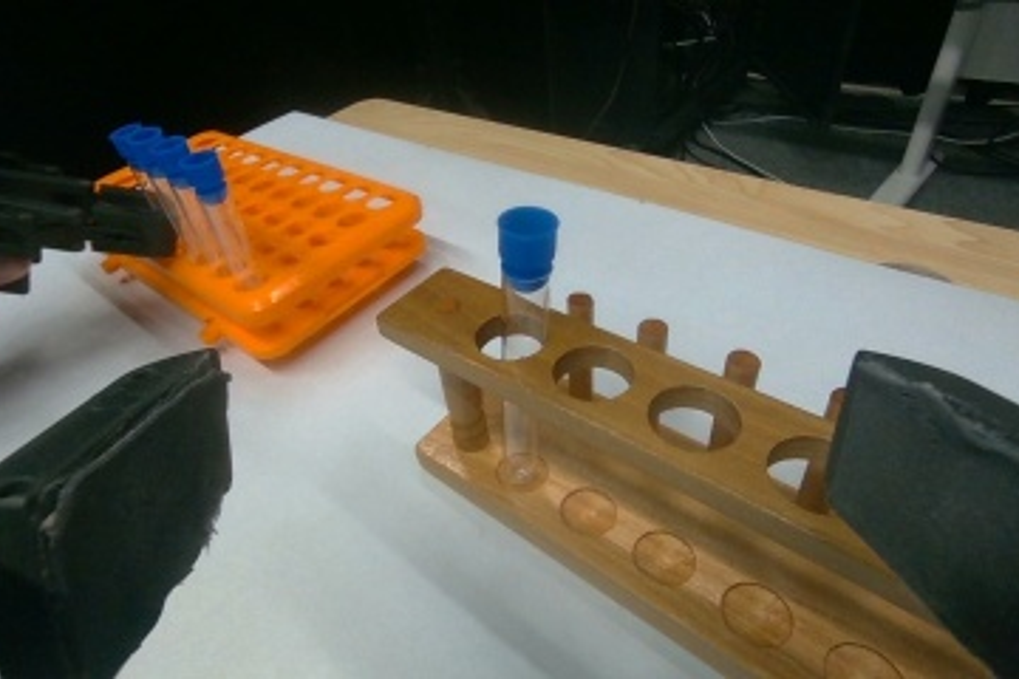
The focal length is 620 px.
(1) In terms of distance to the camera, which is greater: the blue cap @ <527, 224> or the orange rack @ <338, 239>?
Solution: the orange rack
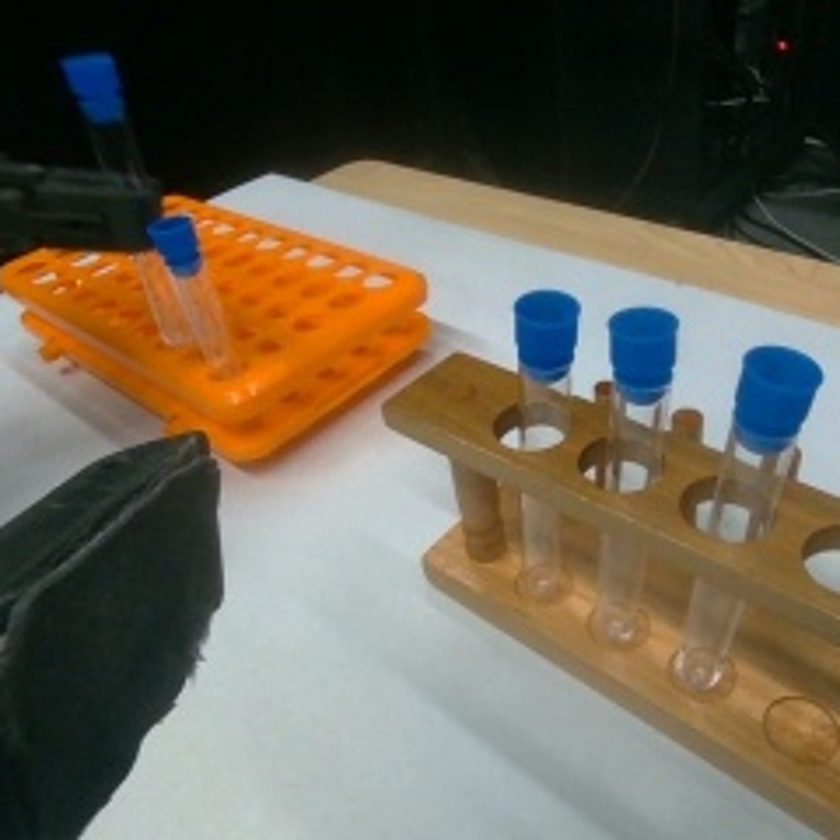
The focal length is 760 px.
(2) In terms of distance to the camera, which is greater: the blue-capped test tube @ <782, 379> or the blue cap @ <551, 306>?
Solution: the blue cap
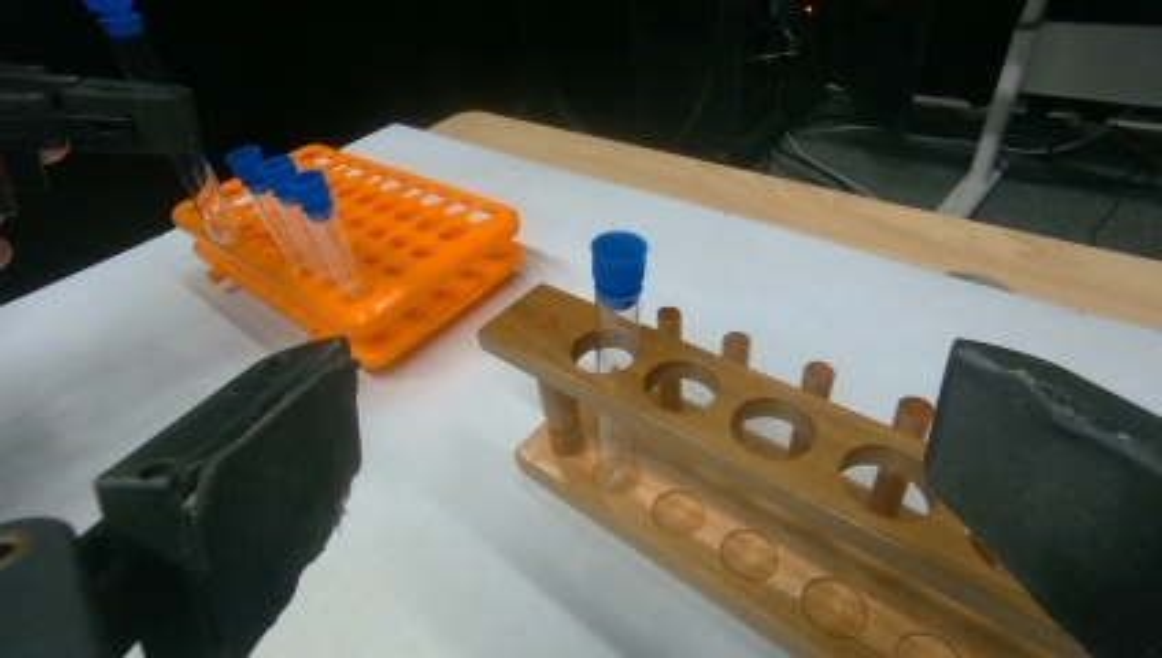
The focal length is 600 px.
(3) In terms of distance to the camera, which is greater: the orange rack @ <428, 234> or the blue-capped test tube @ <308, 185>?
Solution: the orange rack
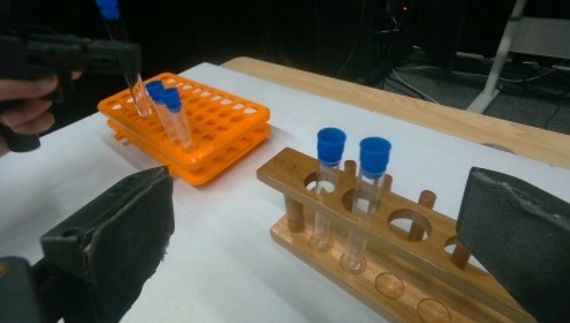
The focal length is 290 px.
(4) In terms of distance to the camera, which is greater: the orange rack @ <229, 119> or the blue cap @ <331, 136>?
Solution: the orange rack
